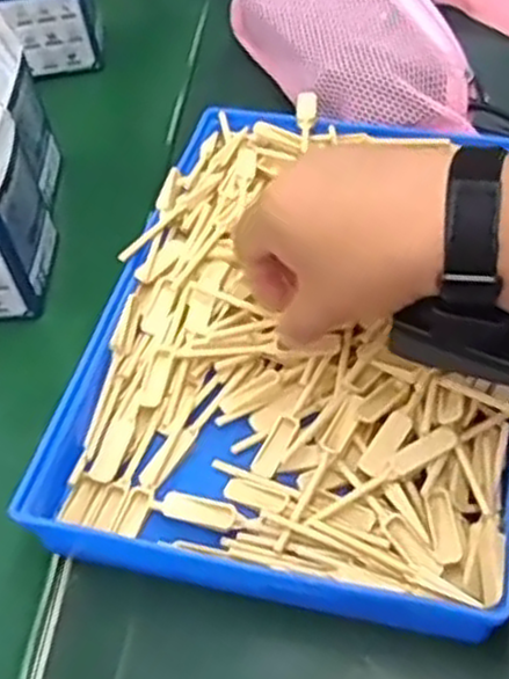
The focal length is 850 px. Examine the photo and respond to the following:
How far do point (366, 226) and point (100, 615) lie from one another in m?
0.222

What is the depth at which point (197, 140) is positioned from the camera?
0.575 m

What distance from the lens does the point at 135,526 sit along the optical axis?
1.398 feet

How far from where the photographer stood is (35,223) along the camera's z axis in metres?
0.544

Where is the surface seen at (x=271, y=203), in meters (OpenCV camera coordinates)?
(0.008, -0.061, 0.383)

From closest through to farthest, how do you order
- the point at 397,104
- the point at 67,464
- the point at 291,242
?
the point at 291,242, the point at 67,464, the point at 397,104

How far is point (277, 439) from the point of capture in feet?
1.467

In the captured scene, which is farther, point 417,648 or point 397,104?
point 397,104

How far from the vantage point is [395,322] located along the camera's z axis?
15.07 inches

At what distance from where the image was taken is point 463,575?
1.270 feet

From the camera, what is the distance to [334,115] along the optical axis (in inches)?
22.79

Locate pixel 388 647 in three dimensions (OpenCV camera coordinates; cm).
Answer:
(6.3, 14.2, 39.3)

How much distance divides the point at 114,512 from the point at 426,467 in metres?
0.156

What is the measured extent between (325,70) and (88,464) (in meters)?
0.308

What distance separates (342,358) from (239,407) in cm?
6.2

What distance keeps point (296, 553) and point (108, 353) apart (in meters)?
0.155

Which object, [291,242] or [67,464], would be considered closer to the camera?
[291,242]

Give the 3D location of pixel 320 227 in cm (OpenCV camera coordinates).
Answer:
(2.9, -4.9, 37.2)

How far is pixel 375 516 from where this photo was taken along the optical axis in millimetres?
412

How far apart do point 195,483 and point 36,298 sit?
0.172 metres

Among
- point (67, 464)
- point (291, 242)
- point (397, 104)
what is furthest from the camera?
point (397, 104)

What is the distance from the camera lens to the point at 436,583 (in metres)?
0.378
